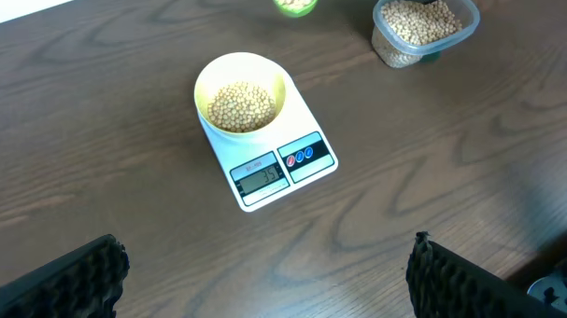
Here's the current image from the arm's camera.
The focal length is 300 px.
1. How far forward of the tool tip is the yellow bowl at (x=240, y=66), along the tool axis? Roughly is fine.
Roughly 35 cm ahead of the tips.
2. Report fingertip-to-scale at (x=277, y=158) range. Roughly is fine.
Around 33 cm to the scale.
3. gripper axis vs the yellow bowl: inside 2.1 cm? Return a boolean.
false
